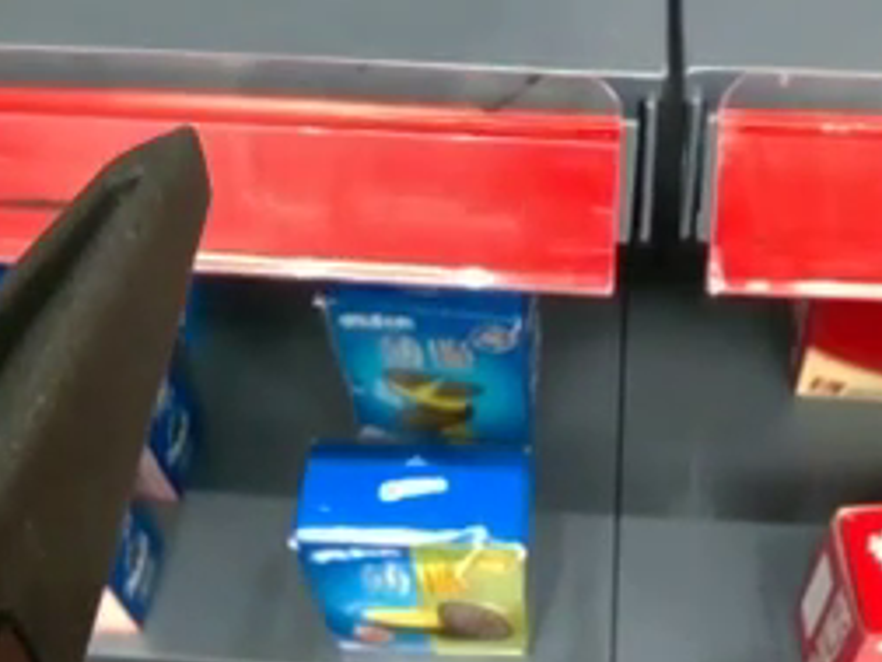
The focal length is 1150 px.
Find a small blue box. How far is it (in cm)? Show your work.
Pixel: (432, 345)
Edges: (342, 362), (534, 368)
Size in the image = √((534 - 342)² + (368 - 362)²) = 192 px
True size ≈ 9.5 cm
Depth = focal length × true size / size in the image = 1150 × 9.5 / 192 = 56.9 cm
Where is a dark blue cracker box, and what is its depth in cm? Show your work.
Pixel: (411, 537)
Edges: (295, 546), (526, 552)
Size in the image = √((526 - 295)² + (552 - 546)²) = 231 px
True size ≈ 9.5 cm
Depth = focal length × true size / size in the image = 1150 × 9.5 / 231 = 47.3 cm
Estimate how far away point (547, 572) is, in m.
0.587
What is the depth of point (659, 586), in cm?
58.4
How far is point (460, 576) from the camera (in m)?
0.490
